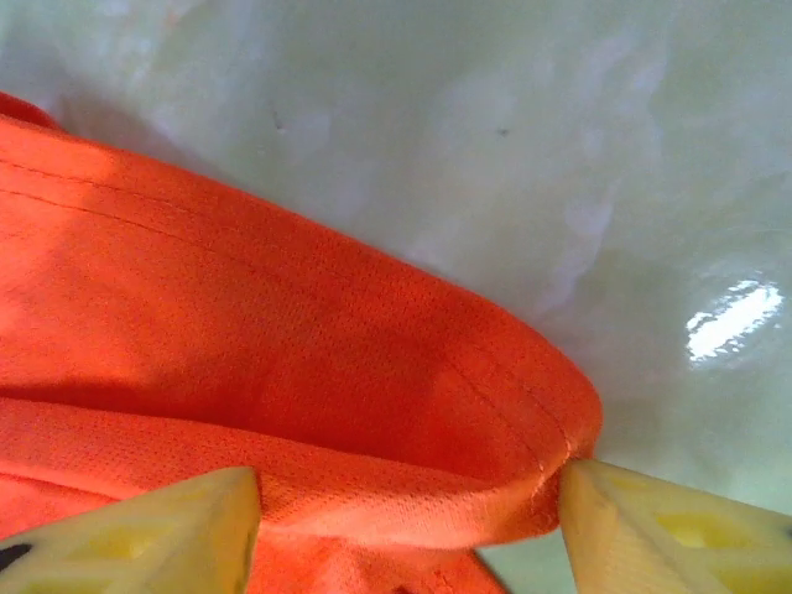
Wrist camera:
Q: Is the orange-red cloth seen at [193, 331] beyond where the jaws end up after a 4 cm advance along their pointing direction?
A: No.
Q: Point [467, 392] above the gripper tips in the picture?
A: Yes.
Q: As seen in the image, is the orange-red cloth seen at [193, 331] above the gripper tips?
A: Yes.
